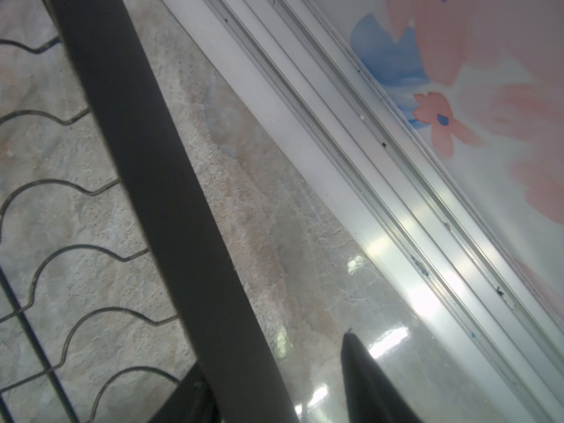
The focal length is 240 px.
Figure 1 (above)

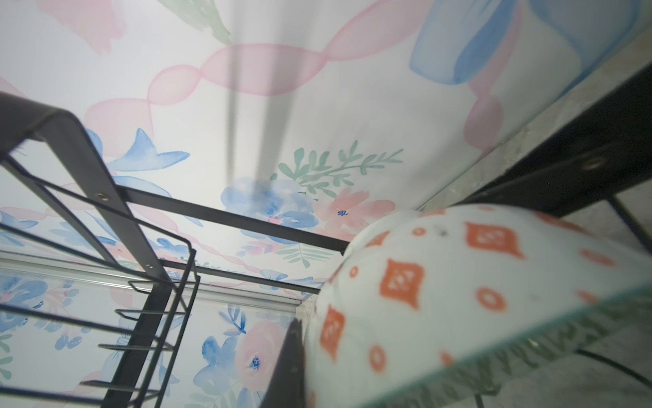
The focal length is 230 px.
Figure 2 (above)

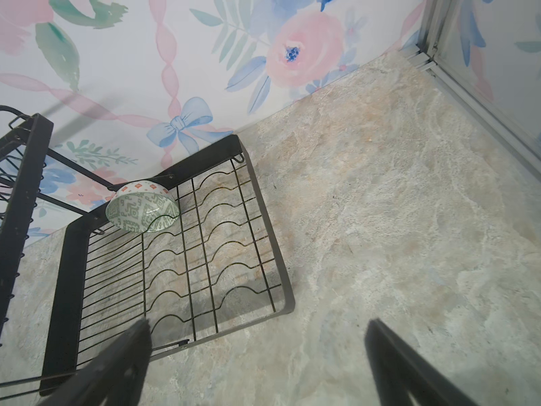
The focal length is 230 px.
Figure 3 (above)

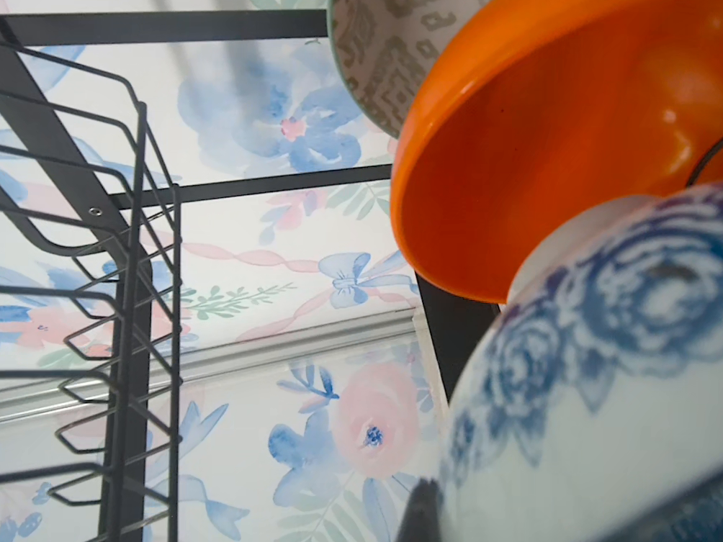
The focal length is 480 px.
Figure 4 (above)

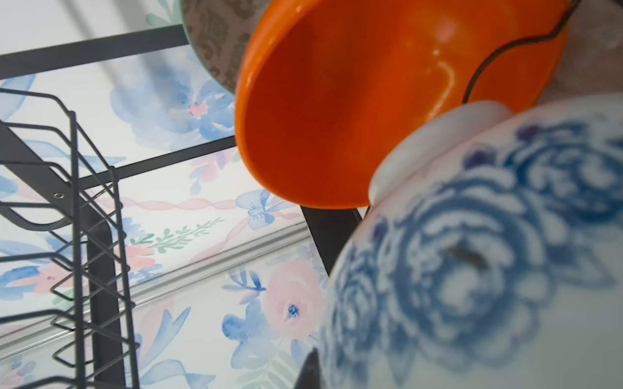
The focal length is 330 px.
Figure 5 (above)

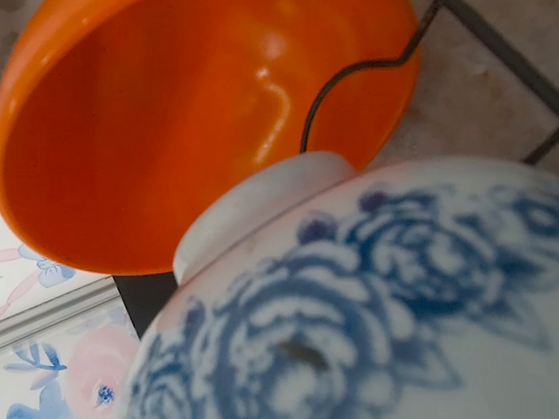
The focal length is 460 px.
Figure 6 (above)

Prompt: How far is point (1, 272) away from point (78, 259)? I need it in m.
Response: Just about 0.485 m.

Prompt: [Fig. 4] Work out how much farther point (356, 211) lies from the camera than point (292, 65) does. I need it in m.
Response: Something like 0.157 m.

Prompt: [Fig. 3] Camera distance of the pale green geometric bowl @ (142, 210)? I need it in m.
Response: Maybe 0.424 m.

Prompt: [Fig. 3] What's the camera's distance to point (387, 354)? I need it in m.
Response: Somewhere near 0.087 m.

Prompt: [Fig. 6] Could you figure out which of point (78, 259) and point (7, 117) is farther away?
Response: Point (78, 259), by depth.

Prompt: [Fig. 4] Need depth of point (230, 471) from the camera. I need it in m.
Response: Estimated at 0.679 m.

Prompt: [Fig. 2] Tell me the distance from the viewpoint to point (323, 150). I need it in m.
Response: About 0.220 m.

